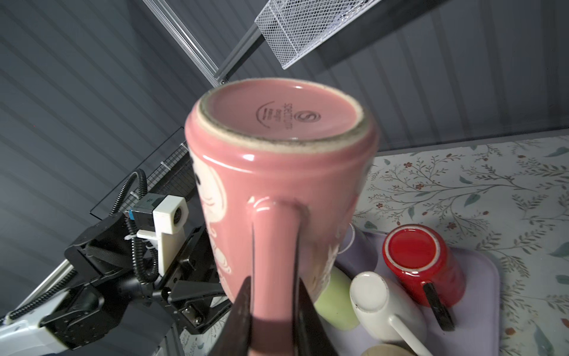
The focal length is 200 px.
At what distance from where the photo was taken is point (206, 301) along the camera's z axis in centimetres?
23.2

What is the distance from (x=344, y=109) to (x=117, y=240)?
0.296 m

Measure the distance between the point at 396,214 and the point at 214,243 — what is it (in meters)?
0.455

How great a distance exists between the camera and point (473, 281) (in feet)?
0.941

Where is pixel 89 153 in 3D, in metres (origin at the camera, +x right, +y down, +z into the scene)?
(-0.543, -0.055, 0.588)

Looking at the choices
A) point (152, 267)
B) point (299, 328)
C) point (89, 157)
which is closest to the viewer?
point (299, 328)

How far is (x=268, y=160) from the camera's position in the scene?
6.1 cm

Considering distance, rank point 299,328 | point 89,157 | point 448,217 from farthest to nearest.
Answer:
point 89,157
point 448,217
point 299,328

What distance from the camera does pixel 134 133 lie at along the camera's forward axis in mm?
649

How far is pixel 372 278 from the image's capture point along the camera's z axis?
27.9 centimetres

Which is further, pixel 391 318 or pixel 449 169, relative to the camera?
pixel 449 169

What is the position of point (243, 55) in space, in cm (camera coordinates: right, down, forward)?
(-10.0, -36.4, 65.9)

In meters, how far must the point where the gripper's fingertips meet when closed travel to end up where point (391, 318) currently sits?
0.243

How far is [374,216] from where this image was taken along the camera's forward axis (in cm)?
46.6

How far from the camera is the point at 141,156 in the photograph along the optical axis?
2.168 ft

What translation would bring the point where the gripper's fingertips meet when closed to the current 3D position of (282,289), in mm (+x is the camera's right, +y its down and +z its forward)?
(3, -18, -34)

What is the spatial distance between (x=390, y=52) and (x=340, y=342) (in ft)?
1.757

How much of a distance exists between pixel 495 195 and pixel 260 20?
0.522m

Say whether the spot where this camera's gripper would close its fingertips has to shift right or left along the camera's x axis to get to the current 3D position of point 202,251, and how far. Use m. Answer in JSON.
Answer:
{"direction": "left", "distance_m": 0.094}

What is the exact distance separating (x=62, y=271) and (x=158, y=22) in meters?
0.775

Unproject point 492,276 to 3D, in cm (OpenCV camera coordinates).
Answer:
(30.4, 13.4, 27.7)

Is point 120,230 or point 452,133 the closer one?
point 120,230

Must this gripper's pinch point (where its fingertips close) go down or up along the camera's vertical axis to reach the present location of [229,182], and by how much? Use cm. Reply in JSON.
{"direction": "up", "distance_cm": 4.8}

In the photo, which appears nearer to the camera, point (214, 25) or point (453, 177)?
point (453, 177)

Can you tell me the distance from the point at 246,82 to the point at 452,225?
1.420ft

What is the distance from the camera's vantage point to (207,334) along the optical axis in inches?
21.97

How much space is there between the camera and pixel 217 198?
72 millimetres
